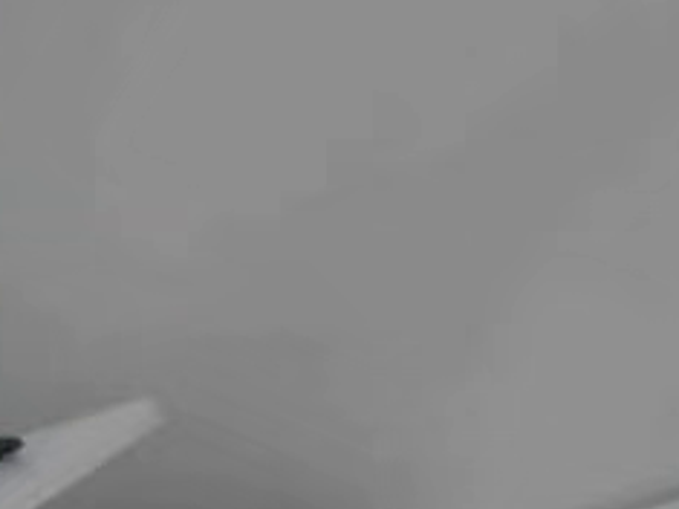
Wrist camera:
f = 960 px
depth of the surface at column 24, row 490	59 cm
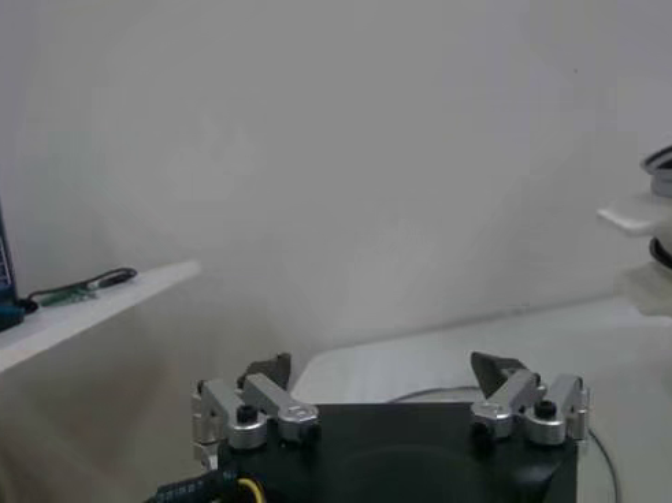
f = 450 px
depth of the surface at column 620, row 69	58 cm
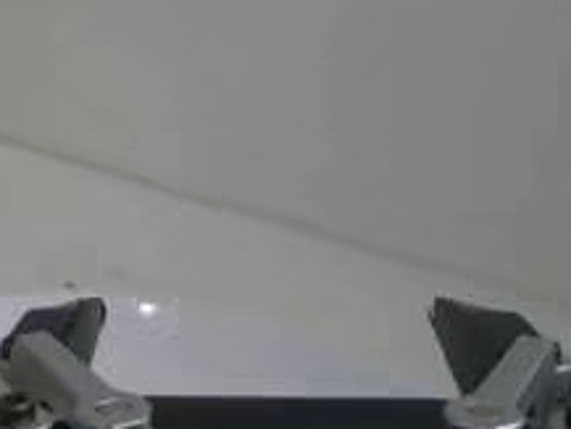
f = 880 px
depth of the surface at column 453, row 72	53 cm
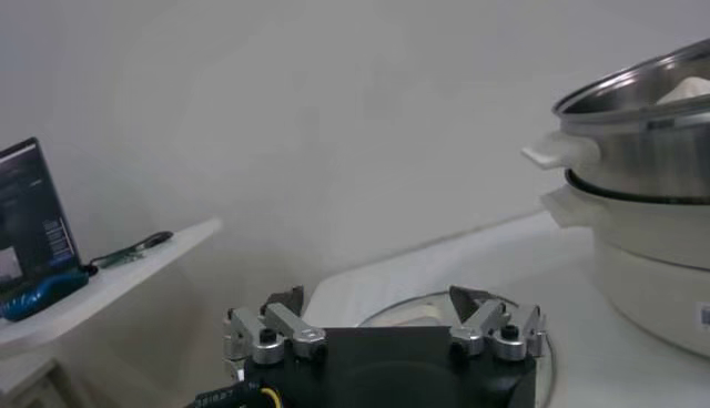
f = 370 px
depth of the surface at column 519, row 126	65 cm
